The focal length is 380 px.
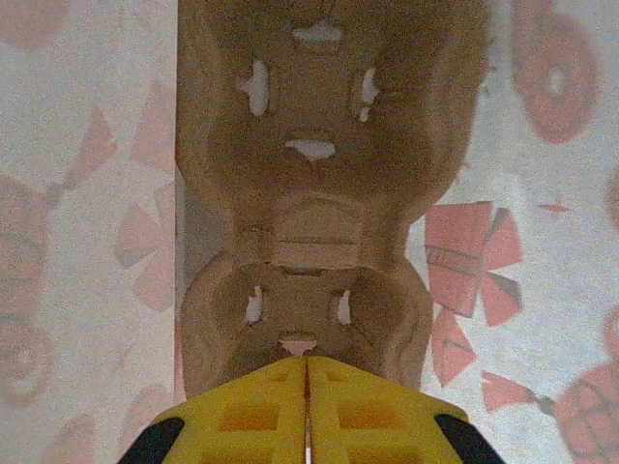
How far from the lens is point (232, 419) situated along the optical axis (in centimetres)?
6.8

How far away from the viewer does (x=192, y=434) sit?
0.059m

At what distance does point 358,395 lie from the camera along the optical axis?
0.072m

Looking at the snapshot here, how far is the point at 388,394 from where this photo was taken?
0.071 m

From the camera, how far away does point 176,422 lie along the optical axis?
0.062 metres

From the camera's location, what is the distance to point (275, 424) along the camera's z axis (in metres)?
0.067

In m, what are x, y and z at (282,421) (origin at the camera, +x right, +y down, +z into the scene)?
(-0.003, 0.031, 0.063)

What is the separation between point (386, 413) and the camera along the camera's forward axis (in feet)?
0.227

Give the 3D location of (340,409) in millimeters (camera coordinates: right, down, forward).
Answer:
(7, 32, 68)

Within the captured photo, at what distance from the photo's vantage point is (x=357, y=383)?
0.246 feet

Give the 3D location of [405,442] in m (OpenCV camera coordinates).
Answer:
(0.016, 0.032, 0.058)

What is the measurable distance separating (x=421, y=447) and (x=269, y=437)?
23mm

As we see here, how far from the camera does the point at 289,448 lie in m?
0.056
